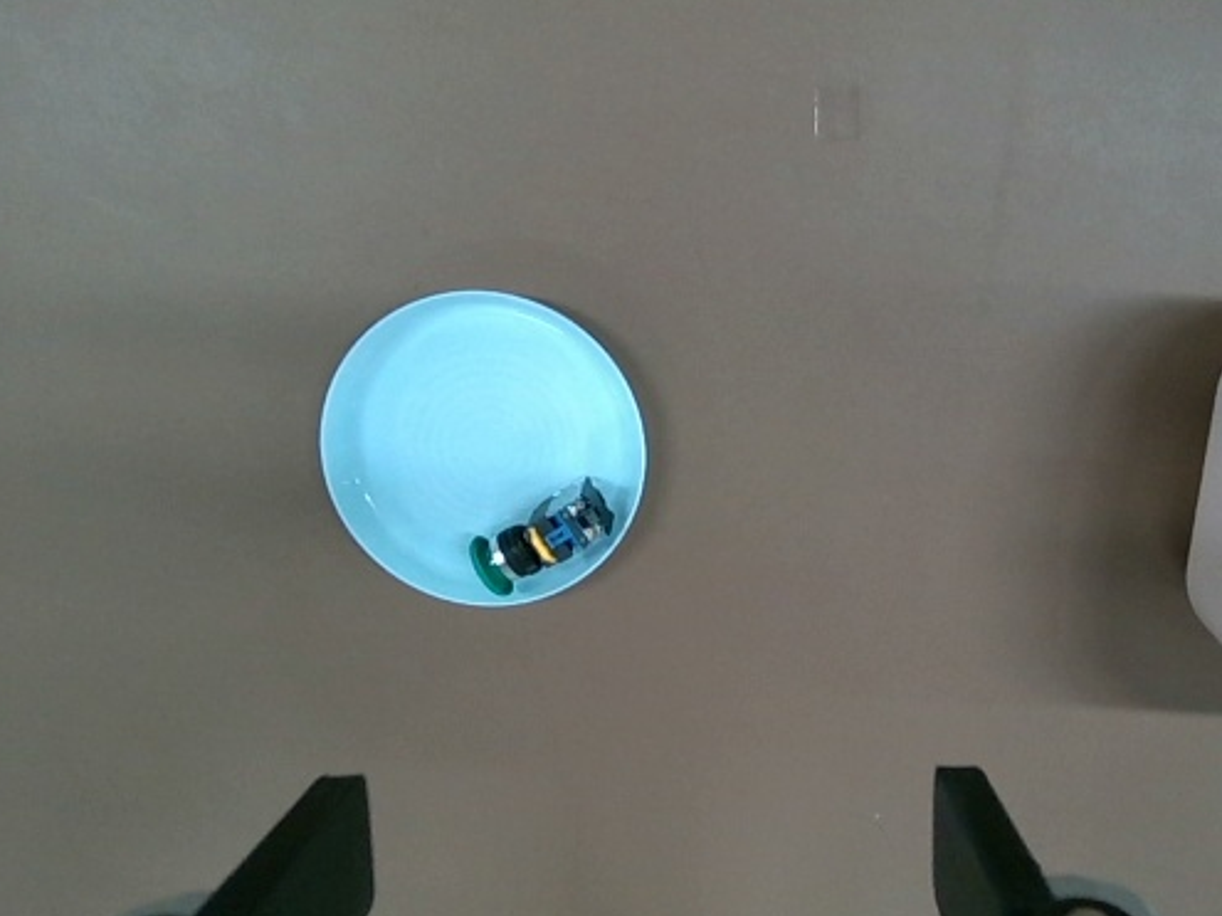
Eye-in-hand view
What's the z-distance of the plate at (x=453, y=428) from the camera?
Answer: 56 centimeters.
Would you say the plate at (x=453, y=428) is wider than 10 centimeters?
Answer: Yes.
